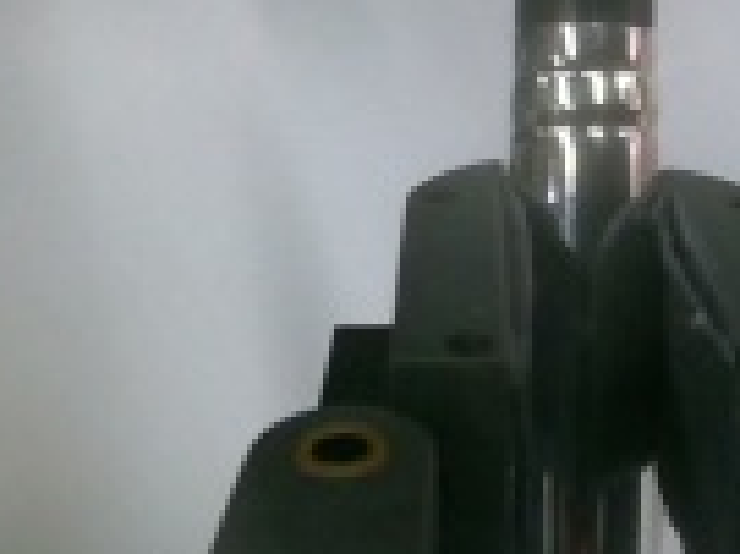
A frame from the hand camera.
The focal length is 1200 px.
Prompt: the spot at (687, 414) vs the spot at (315, 128), which is further away
Response: spot at (315, 128)

Prompt: Length of the straight line joining the spot at (671, 468) and the spot at (41, 458) (cm)? Roughly is fine. Just the number.
Response: 18

Prompt: Which is closer: the spot at (671, 468), the spot at (35, 474)?
Response: spot at (671, 468)

